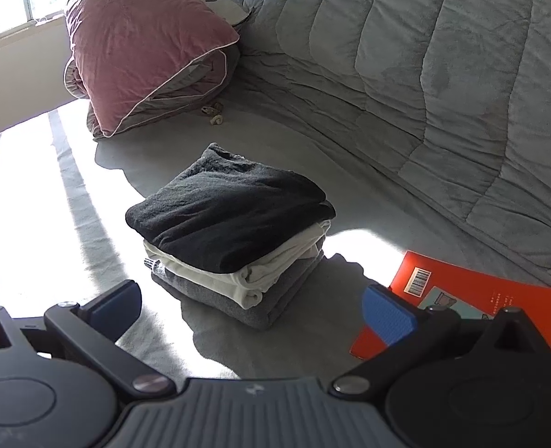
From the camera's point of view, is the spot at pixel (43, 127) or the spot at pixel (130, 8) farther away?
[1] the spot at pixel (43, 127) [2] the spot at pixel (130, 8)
[1]

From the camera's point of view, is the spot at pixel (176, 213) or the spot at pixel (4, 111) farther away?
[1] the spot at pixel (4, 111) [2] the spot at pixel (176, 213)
[1]

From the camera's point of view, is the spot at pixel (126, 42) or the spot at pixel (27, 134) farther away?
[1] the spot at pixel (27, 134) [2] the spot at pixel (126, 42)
[1]

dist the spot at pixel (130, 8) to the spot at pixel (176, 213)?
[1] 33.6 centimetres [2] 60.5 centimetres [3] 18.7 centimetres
[2]

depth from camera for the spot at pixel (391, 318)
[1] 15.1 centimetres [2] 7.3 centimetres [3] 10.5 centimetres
[3]

